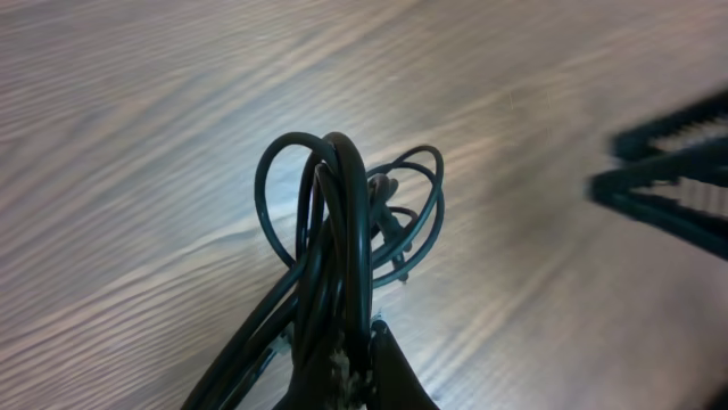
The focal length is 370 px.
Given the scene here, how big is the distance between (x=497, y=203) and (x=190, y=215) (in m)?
0.261

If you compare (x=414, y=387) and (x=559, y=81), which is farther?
(x=559, y=81)

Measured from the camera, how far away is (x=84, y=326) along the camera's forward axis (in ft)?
0.818

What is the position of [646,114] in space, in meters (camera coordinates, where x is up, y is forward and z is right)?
(0.100, 0.400, 0.308)

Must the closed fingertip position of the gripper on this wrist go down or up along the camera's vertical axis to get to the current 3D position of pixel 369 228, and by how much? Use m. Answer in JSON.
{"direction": "up", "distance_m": 0.029}

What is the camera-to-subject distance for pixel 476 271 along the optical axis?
0.325 m

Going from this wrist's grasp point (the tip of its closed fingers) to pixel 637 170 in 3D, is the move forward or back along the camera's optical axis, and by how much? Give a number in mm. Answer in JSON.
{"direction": "forward", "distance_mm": 87}

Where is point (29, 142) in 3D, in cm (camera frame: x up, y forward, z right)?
(4.4, 25.8, -23.7)

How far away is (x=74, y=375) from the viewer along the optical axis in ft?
0.800

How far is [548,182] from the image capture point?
35.7 cm

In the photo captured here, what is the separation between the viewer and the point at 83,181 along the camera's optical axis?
26.2cm

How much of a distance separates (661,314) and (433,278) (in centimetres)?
24.7

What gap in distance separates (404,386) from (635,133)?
0.785 feet

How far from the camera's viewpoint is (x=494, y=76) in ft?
1.182

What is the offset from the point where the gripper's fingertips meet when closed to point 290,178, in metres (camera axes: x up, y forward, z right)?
(0.056, 0.203, -0.059)

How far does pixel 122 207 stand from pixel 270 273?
0.116 meters

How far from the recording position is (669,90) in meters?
0.414

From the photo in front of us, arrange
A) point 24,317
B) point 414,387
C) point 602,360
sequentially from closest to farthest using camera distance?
point 414,387 → point 24,317 → point 602,360

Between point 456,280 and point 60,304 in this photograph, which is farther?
point 456,280

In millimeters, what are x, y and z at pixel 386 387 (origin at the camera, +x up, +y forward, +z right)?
(-30, 60, 3)

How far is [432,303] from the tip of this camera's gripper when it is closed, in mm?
228

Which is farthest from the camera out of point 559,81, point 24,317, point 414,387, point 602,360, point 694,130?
point 559,81

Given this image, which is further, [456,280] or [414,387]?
[456,280]

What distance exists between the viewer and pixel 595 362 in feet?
1.114

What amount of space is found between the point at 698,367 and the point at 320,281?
0.461 meters

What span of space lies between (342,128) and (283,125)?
0.049 meters

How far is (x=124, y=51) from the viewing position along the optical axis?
0.926 feet
